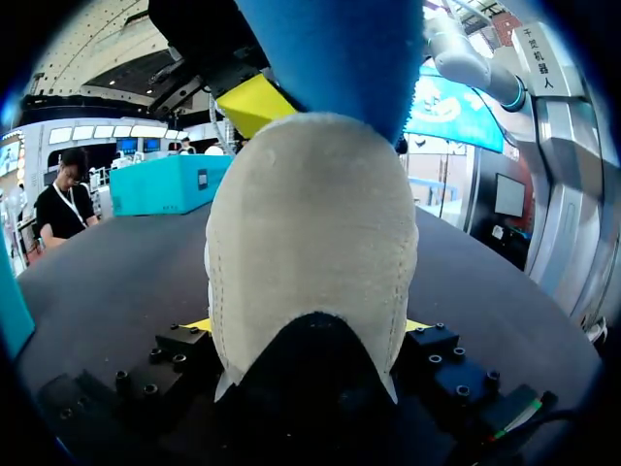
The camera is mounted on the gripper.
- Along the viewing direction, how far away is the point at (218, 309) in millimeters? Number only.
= 57
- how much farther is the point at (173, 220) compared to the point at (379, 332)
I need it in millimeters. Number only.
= 312
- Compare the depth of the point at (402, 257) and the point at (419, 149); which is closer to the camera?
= point at (402, 257)
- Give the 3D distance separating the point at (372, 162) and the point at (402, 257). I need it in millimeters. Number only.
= 29
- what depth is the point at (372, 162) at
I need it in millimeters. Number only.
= 53
